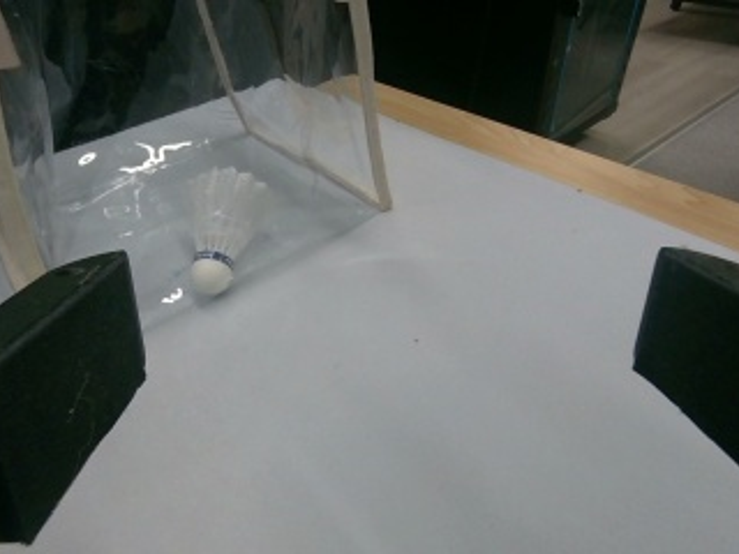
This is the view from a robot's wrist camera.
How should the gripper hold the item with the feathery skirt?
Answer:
Gently, by its rounded base
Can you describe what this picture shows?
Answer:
A white shuttlecock lies in a clear plastic bag with pale edging on a white-covered table, with two dark gripper fingers at the sides.
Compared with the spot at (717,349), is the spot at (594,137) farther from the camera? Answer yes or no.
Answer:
yes
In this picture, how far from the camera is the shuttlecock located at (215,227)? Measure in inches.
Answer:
13.3 in
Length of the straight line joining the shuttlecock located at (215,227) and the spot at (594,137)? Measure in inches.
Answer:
79.8 in
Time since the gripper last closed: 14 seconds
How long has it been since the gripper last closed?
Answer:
It has been 14 seconds since the gripper last closed.
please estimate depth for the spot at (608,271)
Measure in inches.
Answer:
12.8 in
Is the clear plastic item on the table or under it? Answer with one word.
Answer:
On
